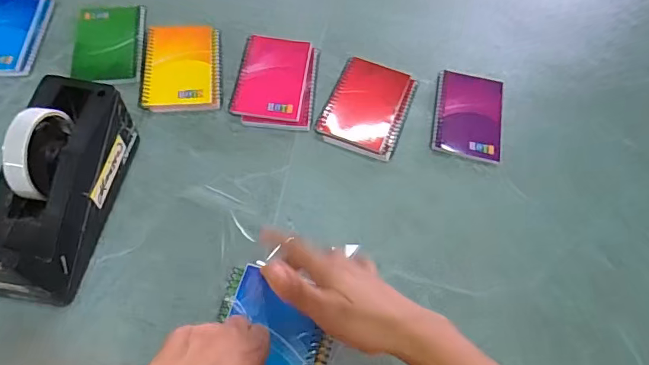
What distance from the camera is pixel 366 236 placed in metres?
0.491

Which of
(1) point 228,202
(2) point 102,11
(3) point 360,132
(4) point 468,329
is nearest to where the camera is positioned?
(4) point 468,329

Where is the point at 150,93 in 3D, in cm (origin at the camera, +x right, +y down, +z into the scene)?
(-21.1, -10.8, 55.1)

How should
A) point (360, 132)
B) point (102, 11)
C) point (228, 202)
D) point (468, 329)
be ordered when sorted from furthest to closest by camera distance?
point (102, 11), point (360, 132), point (228, 202), point (468, 329)

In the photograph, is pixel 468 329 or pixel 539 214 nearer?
pixel 468 329

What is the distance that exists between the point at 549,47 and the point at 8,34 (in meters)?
0.741

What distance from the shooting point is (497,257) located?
492mm

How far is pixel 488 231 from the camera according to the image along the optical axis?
1.661ft

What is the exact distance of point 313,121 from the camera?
557 mm

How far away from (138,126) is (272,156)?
0.160 m

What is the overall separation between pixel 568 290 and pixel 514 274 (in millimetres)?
56

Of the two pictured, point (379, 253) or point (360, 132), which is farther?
point (360, 132)

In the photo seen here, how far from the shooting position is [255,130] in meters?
0.545

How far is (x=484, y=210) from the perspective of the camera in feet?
1.694

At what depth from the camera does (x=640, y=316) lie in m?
0.455

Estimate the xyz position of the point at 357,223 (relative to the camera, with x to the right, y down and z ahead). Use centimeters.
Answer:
(3.6, 4.5, 49.9)

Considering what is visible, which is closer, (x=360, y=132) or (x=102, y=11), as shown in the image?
(x=360, y=132)

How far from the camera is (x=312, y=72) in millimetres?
594

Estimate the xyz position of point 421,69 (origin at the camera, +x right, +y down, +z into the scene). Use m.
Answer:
(0.130, -0.152, 0.622)

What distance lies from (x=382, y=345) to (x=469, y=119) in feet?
1.199

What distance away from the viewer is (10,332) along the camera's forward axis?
410mm

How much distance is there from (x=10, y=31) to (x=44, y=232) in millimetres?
345

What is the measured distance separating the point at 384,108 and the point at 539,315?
0.946ft
